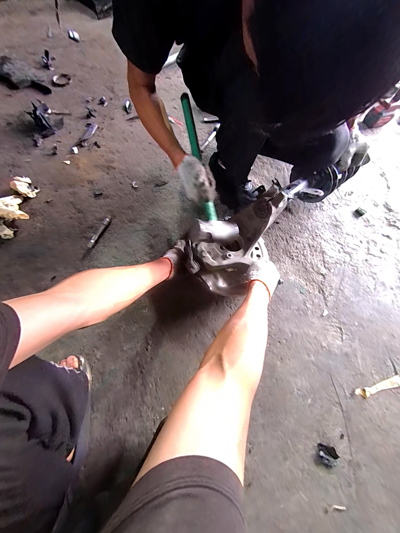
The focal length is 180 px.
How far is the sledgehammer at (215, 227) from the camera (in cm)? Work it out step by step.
Opposite edges: (186, 93), (199, 242)
True size parallel to the image plane ~ 36.5 cm
Size in pixels = sqrt((199 - 186)**2 + (242 - 93)**2) = 150 px
Distance from the camera = focal length * true size / size in pixels = 180 * 36.5 / 150 = 43.8 cm
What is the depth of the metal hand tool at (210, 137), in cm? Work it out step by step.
Opposite edges: (219, 124), (201, 150)
True size parallel to the image plane ~ 14.4 cm
Size in pixels = sqrt((219 - 201)**2 + (150 - 124)**2) = 32 px
Distance from the camera = focal length * true size / size in pixels = 180 * 14.4 / 32 = 81.0 cm
